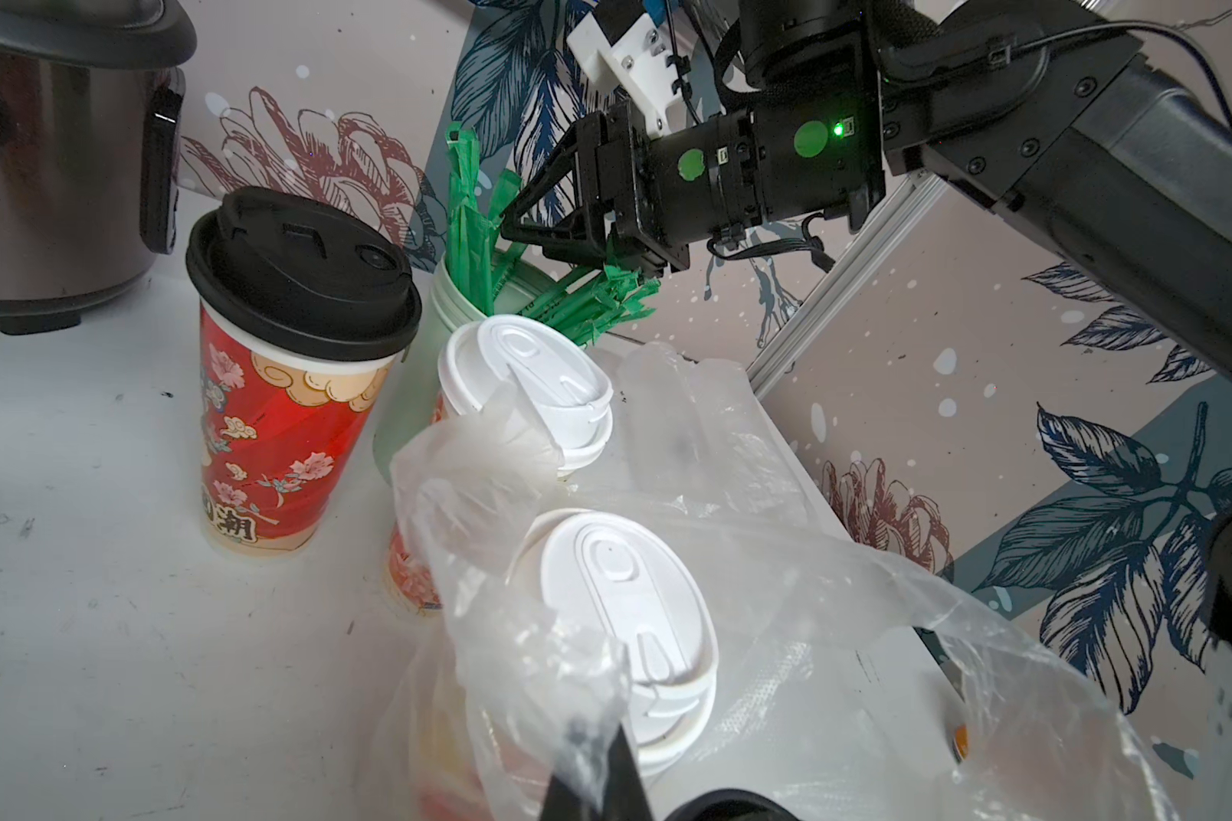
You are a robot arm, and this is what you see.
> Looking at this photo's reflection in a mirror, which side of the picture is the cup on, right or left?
Right
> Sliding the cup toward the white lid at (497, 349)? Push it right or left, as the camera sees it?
Right
